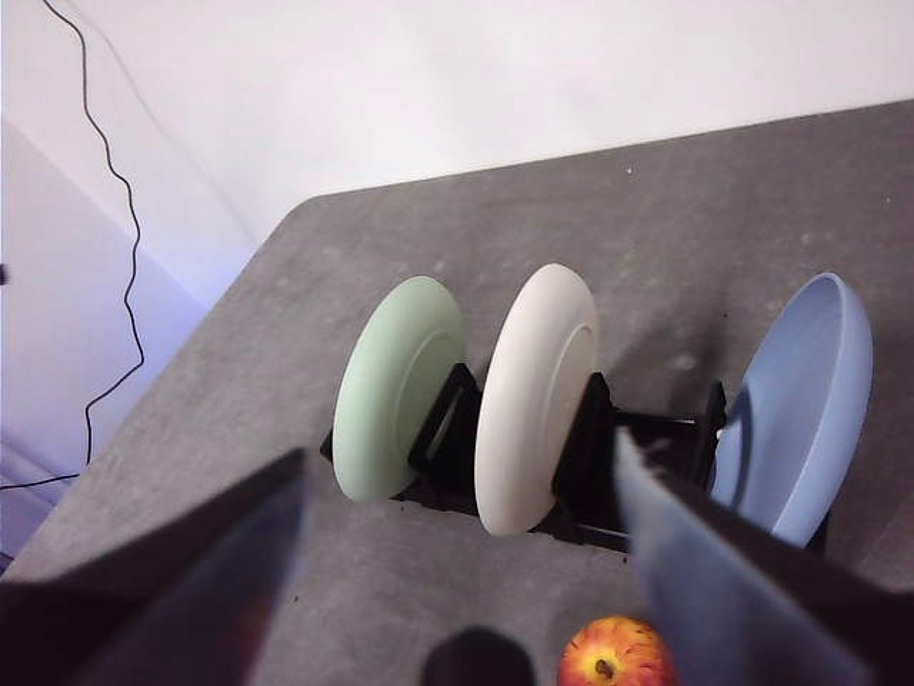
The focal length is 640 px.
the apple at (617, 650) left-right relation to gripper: right
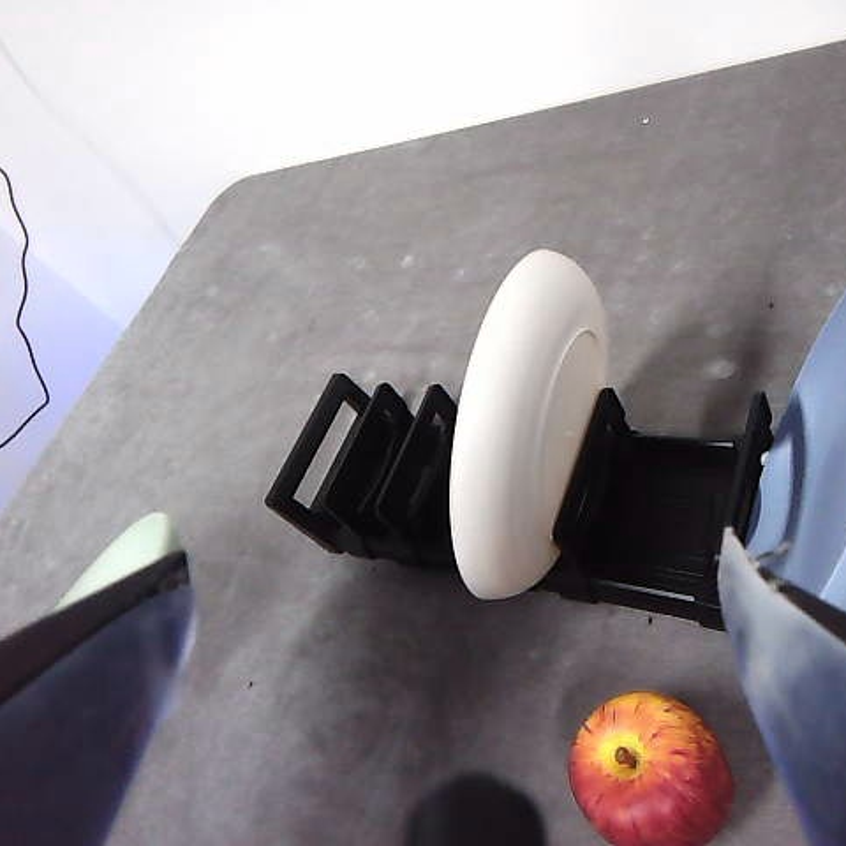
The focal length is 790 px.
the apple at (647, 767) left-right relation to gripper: right
